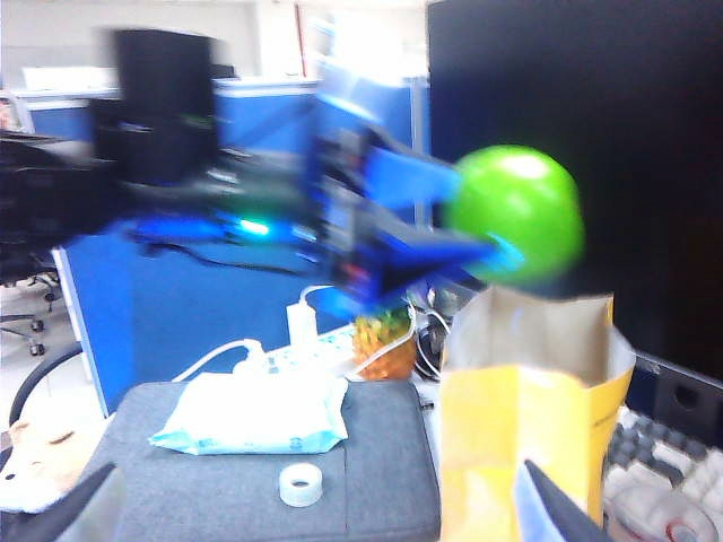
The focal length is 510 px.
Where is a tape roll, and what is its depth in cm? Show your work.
Location: (299, 482)
Endpoints: (301, 463), (301, 507)
Apparent size = 507 - 463 = 44 px
Actual size ≈ 4.6 cm
Depth = focal length × actual size / apparent size = 510 × 4.6 / 44 = 53.3 cm
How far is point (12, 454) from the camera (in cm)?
98.4
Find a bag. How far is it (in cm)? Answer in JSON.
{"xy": [526, 418], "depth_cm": 29.6}
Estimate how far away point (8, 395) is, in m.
2.28
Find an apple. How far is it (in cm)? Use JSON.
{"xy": [514, 212], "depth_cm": 29.1}
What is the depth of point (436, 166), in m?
0.33
